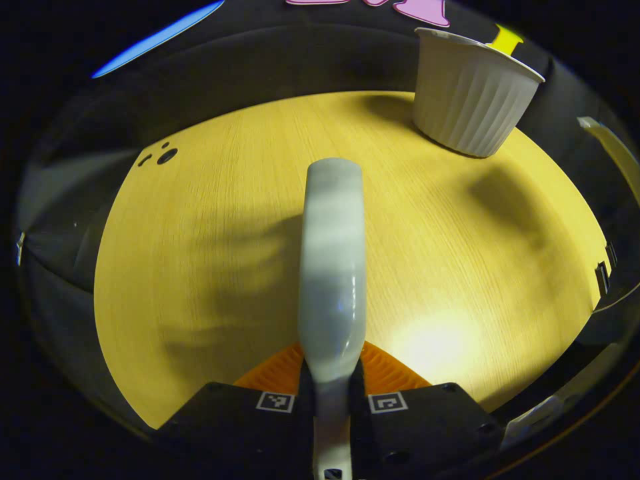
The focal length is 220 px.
Verify: the surface at (341, 390) has smaller depth from the camera than the surface at (411, 113). Answer: yes
In terms of distance to the camera, which is greater: the point at (333, 267) or the surface at (392, 303)? Answer: the surface at (392, 303)
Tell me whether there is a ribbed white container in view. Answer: Yes, there is a ribbed white container.
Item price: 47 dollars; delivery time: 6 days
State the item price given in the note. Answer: 47 dollars
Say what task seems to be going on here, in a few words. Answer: Moving a held pale object over a table
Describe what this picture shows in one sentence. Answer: A gripper with orange parts holds a smooth, pale, long-handled object above a light wooden surface, with a ribbed white container near the far edge.
Work out how far the table at (203, 220) is from the camera's viewpoint. Report lengths in cm. A rough figure will do. Answer: 23 cm
